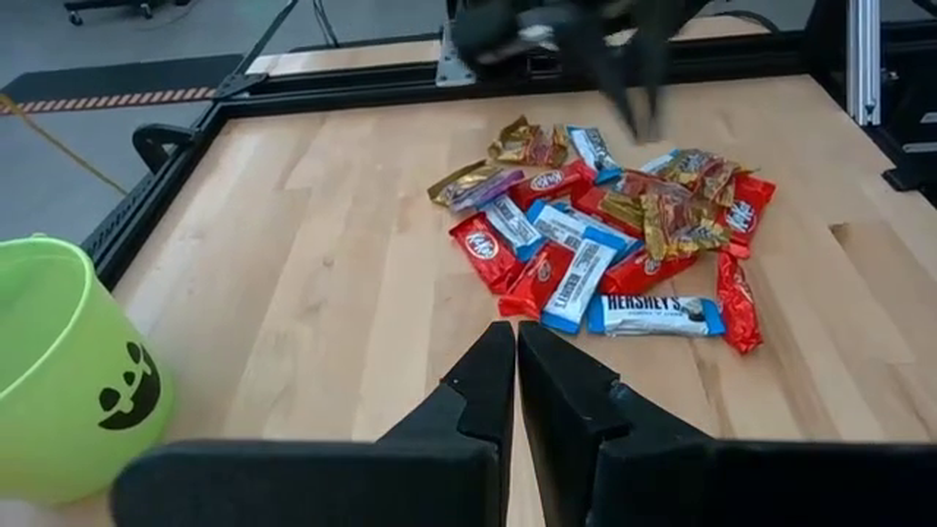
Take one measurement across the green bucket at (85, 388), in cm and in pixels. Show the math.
Real size ≈ 15.3 cm
Edges: (86, 256), (86, 495)
Apparent size = 495 - 256 = 239 px
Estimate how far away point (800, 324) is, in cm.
33.4
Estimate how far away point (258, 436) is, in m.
0.32
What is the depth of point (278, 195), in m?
0.50
